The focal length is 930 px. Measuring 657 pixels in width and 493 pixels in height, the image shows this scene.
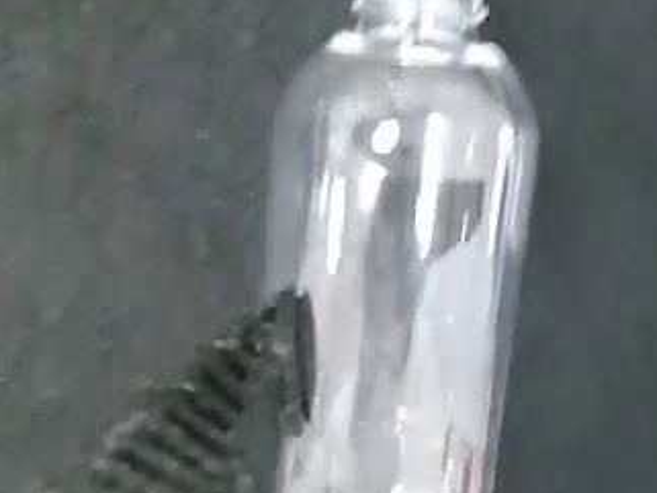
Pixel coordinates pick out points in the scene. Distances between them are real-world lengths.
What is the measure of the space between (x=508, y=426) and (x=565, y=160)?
0.179ft

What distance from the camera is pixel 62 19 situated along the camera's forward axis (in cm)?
15.2

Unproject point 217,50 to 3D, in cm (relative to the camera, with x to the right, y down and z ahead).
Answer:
(-1.8, -3.3, 15.5)

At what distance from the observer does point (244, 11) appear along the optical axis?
0.153 meters

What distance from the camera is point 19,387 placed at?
0.566ft

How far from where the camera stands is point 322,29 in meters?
0.155

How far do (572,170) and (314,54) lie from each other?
0.169ft

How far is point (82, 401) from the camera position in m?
0.174

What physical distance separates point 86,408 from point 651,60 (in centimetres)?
11.9

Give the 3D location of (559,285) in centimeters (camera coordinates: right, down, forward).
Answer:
(4.4, 0.7, 17.4)

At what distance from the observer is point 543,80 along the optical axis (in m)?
0.160

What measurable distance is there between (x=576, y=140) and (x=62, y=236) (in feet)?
0.301

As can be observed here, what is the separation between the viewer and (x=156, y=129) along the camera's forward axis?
0.159 metres

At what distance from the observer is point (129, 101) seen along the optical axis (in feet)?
0.515
